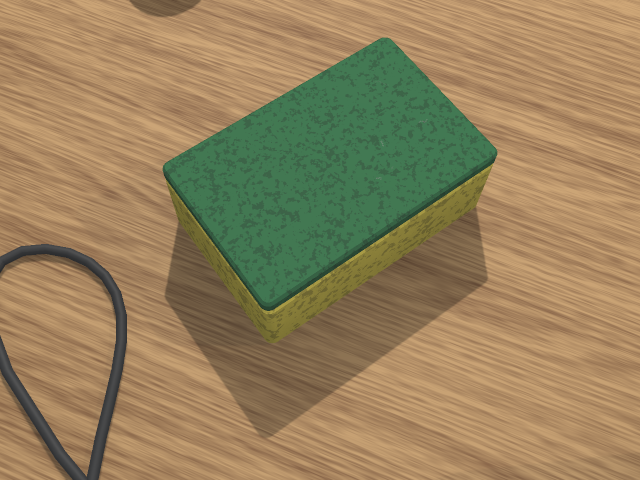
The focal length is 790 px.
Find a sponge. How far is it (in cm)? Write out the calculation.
Location: (328, 185)
Opposite edges: (208, 261), (447, 98)
Apparent span = √((447 − 208)² + (261 − 98)²) = 289 px
Actual span ≈ 10.6 cm
Distance = focal length × actual span ÷ apparent span = 790 × 10.6 ÷ 289 = 29.0 cm
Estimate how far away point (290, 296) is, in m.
0.258
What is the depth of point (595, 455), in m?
0.274
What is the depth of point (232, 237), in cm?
26.4
